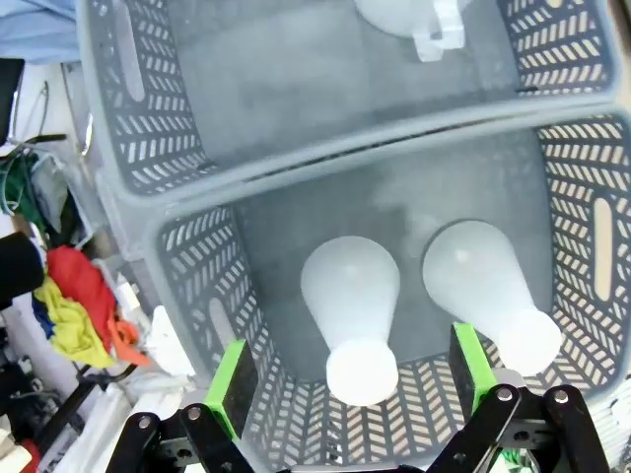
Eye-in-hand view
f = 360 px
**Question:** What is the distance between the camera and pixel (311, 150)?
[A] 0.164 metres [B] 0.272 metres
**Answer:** [A] 0.164 metres

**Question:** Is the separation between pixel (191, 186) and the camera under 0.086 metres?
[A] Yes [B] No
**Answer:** [B] No

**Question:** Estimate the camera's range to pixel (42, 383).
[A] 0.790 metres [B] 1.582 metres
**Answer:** [B] 1.582 metres

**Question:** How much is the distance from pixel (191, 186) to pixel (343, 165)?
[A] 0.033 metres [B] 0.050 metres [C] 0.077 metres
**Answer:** [C] 0.077 metres

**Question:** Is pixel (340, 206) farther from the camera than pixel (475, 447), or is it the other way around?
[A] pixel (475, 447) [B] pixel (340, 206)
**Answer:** [B] pixel (340, 206)

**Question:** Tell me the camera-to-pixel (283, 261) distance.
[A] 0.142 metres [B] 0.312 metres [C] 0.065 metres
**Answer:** [B] 0.312 metres

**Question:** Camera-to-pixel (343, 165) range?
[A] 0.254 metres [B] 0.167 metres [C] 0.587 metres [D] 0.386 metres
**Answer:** [B] 0.167 metres

